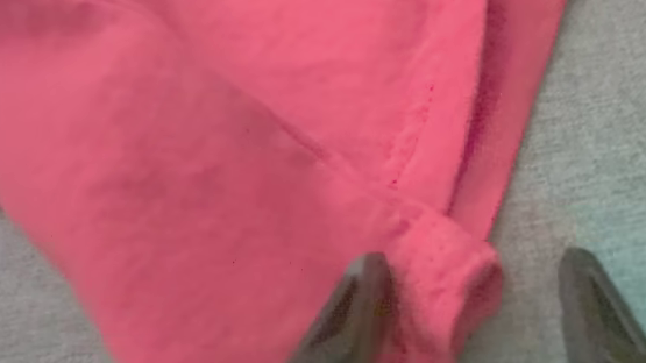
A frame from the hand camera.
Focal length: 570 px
- deeper object, the spot at (134, 341) vs the spot at (75, 22): spot at (75, 22)
- depth at the spot at (570, 150) (centimetres): 10.4
- the spot at (547, 135) distance to camera (centimetres): 10.8
